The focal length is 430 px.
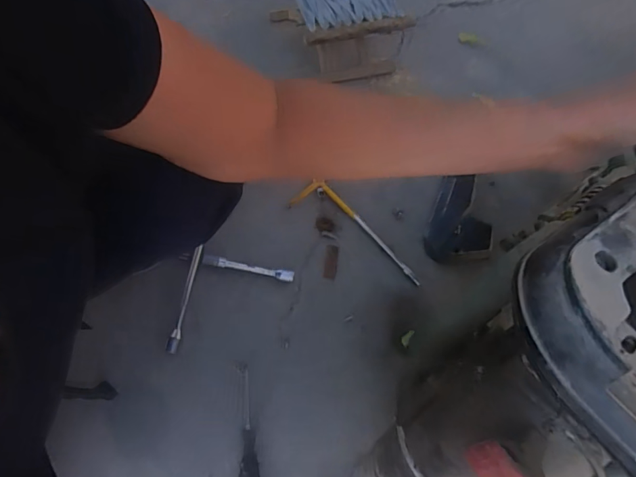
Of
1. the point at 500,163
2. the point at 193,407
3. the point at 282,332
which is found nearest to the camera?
the point at 500,163

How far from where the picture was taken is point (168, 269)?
0.72m

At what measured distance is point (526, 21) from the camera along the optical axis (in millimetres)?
1150

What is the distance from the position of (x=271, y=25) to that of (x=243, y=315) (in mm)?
647

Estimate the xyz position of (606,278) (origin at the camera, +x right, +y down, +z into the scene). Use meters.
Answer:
(0.159, 0.021, 0.254)

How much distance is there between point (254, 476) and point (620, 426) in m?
0.57

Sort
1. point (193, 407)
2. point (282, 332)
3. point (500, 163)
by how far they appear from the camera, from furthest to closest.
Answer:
point (282, 332) → point (193, 407) → point (500, 163)

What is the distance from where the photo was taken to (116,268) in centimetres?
44.2

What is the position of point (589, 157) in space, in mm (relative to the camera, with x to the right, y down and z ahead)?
(190, -57, 317)

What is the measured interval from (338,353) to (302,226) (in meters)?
0.24

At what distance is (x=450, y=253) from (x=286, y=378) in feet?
1.28

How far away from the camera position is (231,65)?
318 mm

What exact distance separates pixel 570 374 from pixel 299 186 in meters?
0.62

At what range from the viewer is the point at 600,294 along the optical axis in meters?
0.24

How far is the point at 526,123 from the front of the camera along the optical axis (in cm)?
30.8

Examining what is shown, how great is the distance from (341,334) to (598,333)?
1.848 ft

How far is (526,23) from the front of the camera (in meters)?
1.15

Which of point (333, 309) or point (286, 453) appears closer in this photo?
point (286, 453)

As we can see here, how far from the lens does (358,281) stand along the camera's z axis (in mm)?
800

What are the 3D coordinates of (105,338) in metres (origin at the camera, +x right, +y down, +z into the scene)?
(-0.338, 0.159, 0.667)

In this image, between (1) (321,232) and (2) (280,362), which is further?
(1) (321,232)

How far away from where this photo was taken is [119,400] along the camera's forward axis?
25.70 inches

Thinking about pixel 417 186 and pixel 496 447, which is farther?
pixel 417 186
